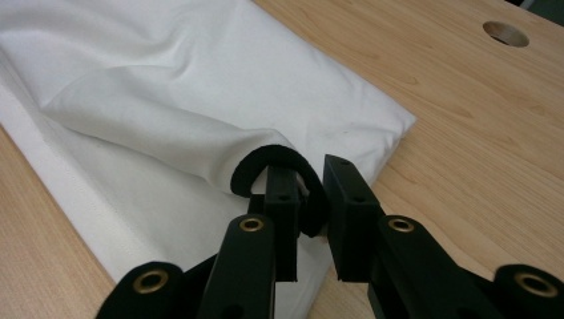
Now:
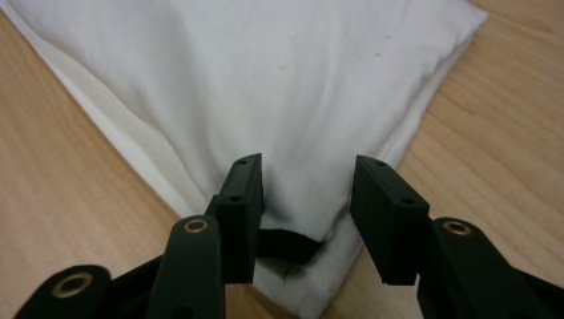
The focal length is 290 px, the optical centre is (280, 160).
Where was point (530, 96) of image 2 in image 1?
[456, 169]
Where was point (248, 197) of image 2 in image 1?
on the gripper
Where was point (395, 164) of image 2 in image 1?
hidden
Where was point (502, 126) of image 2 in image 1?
[435, 193]
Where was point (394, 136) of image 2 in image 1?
hidden
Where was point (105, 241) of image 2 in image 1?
hidden
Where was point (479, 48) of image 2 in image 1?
[419, 130]
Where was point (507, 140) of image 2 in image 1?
[439, 204]
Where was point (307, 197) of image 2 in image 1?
hidden
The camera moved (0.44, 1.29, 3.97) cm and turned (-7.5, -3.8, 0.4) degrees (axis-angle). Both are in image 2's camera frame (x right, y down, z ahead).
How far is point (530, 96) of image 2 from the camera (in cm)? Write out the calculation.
Same point in image 1: (456, 169)
Lens distortion: small
With the camera's turn undone = (456, 169) rotated by (7.5, 3.8, -0.4) degrees = (484, 129)
Shift in x = 484 − 530 = -46 px
Pixels from centre = 484 − 280 = 204 px
Depth = (focal length × move right − pixels from centre × move ahead) ÷ shift = (290 × 0.44 − 204 × 3.97) ÷ (-46) = (127.6 − 809.88) ÷ (-46) = -682.28 ÷ (-46) = 14.8 cm
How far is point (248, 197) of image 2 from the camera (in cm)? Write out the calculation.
Same point in image 1: it moves with the camera, so can't triangulate
Depth by eye ≈ 7.3 cm
